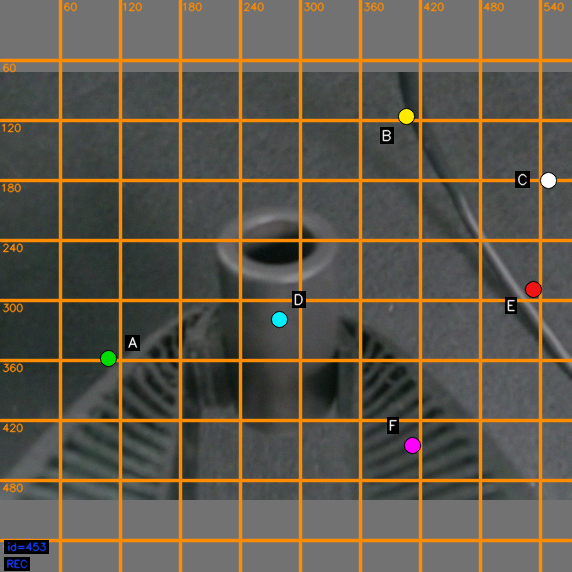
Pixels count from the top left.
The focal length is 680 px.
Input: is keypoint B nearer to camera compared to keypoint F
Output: No
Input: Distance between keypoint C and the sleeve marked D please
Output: ~0.119m
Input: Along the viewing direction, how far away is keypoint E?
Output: ~0.190m
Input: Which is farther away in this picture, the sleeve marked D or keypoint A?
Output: Keypoint A
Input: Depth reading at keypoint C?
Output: ~0.191m
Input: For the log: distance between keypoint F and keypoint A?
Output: ~0.119m
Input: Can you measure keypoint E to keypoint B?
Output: ~0.061m
